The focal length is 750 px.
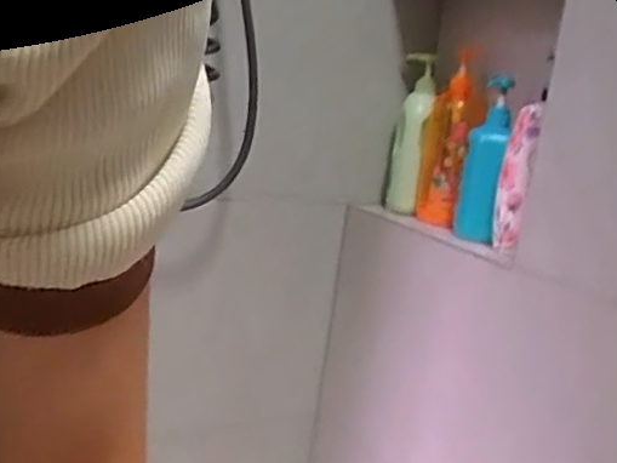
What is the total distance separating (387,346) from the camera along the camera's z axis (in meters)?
1.177

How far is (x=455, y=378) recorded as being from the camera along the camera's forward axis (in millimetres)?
1071

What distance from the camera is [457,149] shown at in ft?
3.617

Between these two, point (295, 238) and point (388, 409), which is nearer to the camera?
point (388, 409)

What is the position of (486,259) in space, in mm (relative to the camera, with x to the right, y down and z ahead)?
(248, 40, 1036)

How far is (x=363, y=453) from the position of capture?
1.196 metres

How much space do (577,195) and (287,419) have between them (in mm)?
663

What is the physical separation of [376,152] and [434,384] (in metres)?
0.390

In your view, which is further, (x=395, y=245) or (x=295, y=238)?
(x=295, y=238)

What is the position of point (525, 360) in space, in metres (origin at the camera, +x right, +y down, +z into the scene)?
(0.283, 0.169, 0.970)

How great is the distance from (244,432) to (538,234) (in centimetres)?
65.5

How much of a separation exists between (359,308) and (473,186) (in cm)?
29.5

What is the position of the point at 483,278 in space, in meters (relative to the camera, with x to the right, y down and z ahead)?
(0.243, 0.065, 1.040)

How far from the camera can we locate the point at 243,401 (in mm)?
1335

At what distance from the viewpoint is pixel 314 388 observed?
1287mm

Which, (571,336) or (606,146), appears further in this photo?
(571,336)

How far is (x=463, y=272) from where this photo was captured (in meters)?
1.074

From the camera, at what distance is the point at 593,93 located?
81.2 cm

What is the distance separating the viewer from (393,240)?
1.197 metres

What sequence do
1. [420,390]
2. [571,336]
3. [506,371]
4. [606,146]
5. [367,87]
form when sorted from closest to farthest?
[606,146]
[571,336]
[506,371]
[420,390]
[367,87]

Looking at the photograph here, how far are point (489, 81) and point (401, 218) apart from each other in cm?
25.5

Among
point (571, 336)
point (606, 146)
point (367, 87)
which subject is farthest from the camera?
point (367, 87)

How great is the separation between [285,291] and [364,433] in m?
0.279
